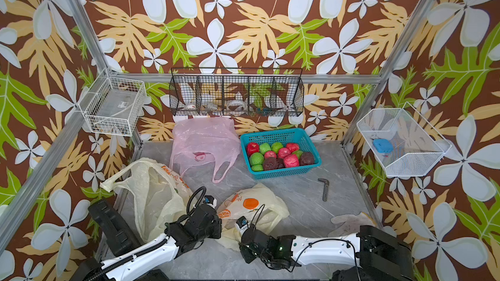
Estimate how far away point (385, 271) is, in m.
0.426
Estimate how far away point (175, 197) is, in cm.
81.1
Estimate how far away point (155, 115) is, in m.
1.126
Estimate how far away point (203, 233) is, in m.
0.689
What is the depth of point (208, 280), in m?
0.807
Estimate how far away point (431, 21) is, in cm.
74.6
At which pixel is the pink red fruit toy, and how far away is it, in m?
(269, 153), 1.089 m
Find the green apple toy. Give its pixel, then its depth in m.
(276, 146), 1.133 m
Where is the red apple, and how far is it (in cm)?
(251, 147), 111.2 cm
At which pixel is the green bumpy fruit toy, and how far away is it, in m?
(264, 147), 1.119 m
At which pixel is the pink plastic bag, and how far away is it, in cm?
(220, 137), 109.6 cm
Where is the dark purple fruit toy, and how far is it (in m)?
(271, 163), 0.993 m
